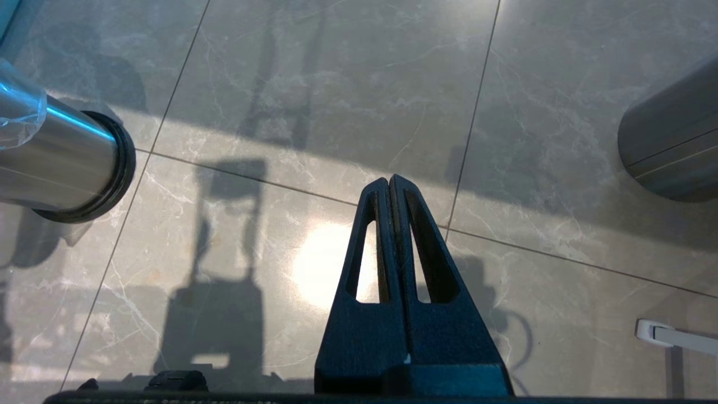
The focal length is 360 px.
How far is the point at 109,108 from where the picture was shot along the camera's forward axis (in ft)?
2.36

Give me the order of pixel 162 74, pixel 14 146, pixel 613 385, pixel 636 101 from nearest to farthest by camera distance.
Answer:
pixel 14 146 < pixel 613 385 < pixel 636 101 < pixel 162 74

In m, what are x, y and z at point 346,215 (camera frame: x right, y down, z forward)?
(-0.023, 0.015, 0.654)

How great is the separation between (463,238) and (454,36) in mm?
407

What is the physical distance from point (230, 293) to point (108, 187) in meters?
0.31

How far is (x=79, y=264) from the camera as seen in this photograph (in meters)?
0.67

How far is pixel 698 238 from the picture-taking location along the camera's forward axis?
61.5 centimetres

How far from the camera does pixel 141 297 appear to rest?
65.3cm

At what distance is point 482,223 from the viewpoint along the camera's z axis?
0.64 metres

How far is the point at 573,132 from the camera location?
656 millimetres

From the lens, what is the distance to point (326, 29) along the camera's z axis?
72.6cm

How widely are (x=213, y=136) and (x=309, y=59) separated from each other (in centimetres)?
24.6

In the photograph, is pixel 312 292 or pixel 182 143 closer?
pixel 312 292

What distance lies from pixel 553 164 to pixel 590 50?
0.25 meters

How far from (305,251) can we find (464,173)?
1.066 ft

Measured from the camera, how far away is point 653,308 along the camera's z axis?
59.7 centimetres

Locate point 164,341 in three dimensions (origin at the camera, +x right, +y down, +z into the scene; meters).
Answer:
(-0.349, 0.242, 0.634)

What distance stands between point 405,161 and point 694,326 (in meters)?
0.56

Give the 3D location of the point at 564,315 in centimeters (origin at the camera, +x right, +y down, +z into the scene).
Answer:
(35.1, 18.4, 60.1)

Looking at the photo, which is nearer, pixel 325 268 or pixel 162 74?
pixel 325 268

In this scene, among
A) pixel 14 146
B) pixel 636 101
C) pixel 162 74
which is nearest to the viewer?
pixel 14 146

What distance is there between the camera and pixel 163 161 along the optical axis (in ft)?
2.29
